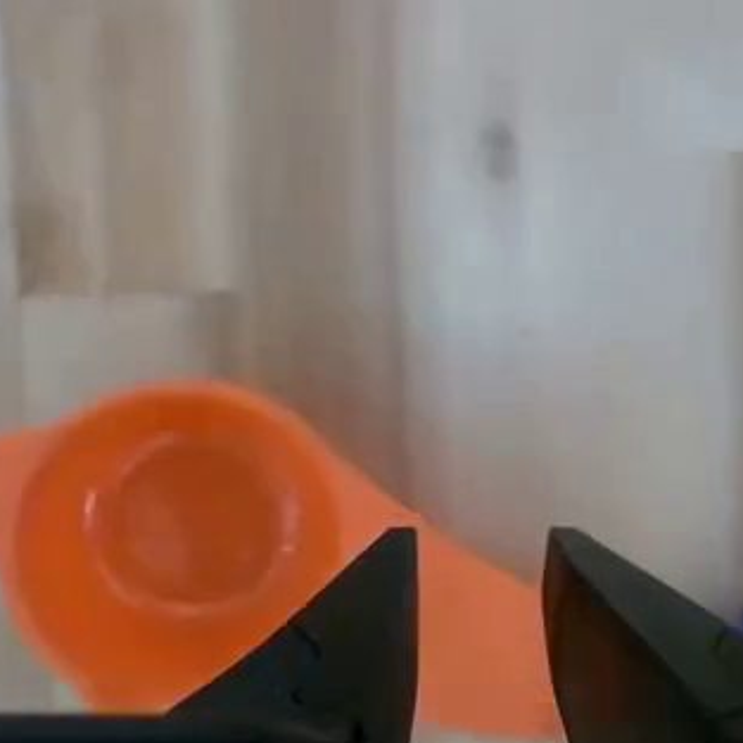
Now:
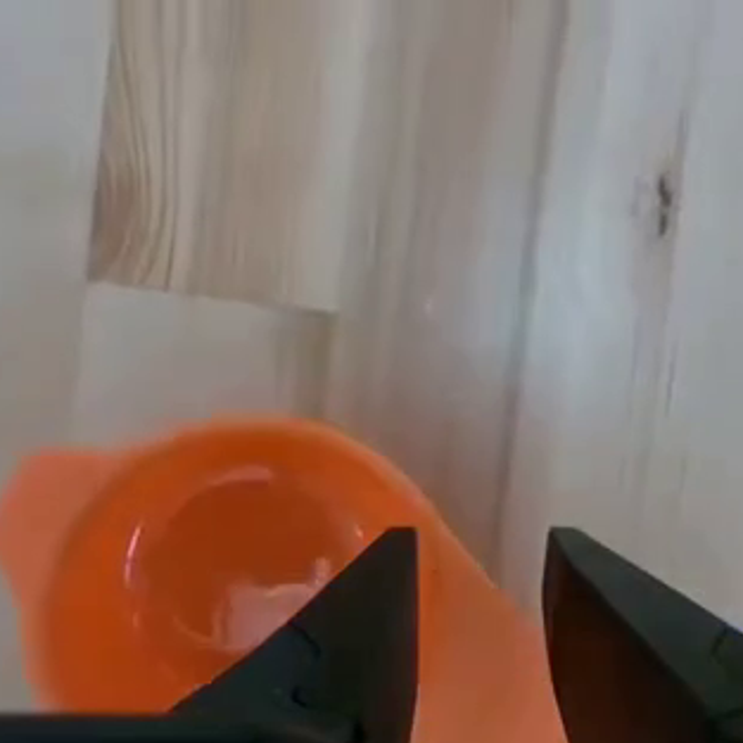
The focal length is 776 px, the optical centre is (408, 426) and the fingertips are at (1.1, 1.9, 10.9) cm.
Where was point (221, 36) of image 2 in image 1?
[97, 73]
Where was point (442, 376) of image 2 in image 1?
[334, 331]
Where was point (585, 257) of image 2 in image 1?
[442, 208]
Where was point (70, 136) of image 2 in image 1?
out of view
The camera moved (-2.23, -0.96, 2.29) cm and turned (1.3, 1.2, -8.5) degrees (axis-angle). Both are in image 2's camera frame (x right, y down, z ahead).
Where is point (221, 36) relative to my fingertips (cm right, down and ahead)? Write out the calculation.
In image 1: (97, 73)
Lens distortion: small
With the camera's turn undone = (97, 73) rotated by (-1.3, -1.2, 8.5) degrees = (136, 48)
Shift in x = 136 - 221 = -85 px
Pixels from centre = 136 - 408 = -272 px
Depth = (focal length × move right - pixels from centre × move ahead) / shift = (776 × (-2.23) - (-272) × 2.29) / (-85) = (-1730.48 - (-622.88)) / (-85) = -1107.6 / (-85) = 13.0 cm
Right of the camera = (x - centre x) × depth / focal length = (221 - 408) × 13.0 / 776 = -3.1 cm
Down from the camera = (y - centre y) × depth / focal length = (36 - 426) × 13.0 / 776 = -6.5 cm
From the fingertips = (right, down, depth) - fingertips = (-3.1, -6.5, 13.0) - (1.1, 1.9, 10.9) = (-4.2, -8.4, 2.1) cm
Between the fingers? no
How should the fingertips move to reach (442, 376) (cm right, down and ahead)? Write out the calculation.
In image 1: (334, 331)
Lens distortion: small
With the camera's turn undone = (334, 331) rotated by (-1.3, -1.2, 8.5) degrees = (331, 338)
Shift in x = 331 - 442 = -111 px
Pixels from centre = 331 - 408 = -77 px
Depth = (focal length × move right - pixels from centre × move ahead) / shift = (776 × (-2.23) - (-77) × 2.29) / (-111) = (-1730.48 - (-176.33)) / (-111) = -1554.15 / (-111) = 14.0 cm
Right of the camera = (x - centre x) × depth / focal length = (442 - 408) × 14.0 / 776 = 0.6 cm
Down from the camera = (y - centre y) × depth / focal length = (376 - 426) × 14.0 / 776 = -0.9 cm
From the fingertips = (right, down, depth) - fingertips = (0.6, -0.9, 14.0) - (1.1, 1.9, 10.9) = (-0.5, -2.8, 3.1) cm
Between the fingers? no
